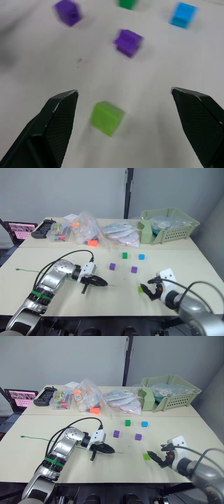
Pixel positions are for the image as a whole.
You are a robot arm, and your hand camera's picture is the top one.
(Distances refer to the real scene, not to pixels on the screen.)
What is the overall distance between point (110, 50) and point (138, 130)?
12.0 centimetres

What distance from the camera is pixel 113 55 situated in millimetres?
202

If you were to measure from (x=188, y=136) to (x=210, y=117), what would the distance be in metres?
0.03

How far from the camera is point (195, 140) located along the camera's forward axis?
7.5 cm

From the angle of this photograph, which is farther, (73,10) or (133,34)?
(73,10)

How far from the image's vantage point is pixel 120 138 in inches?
5.67

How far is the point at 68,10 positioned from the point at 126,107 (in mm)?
175

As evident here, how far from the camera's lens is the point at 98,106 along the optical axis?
5.49 inches

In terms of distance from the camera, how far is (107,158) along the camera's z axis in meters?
0.14

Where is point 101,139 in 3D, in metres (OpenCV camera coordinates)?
(-0.011, 0.060, 0.145)

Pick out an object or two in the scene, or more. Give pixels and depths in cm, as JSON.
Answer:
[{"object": "lime block", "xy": [106, 118], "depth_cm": 13.6}]

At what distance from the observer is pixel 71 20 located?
0.23 meters

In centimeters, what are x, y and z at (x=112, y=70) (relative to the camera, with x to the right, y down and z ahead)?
(-0.1, -1.7, 18.9)

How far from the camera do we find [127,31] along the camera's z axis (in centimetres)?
18.9

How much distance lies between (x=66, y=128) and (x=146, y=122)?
0.10m

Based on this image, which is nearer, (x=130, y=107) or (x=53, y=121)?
(x=53, y=121)

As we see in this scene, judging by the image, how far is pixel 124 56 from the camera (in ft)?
0.66

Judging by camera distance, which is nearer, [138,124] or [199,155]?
[199,155]
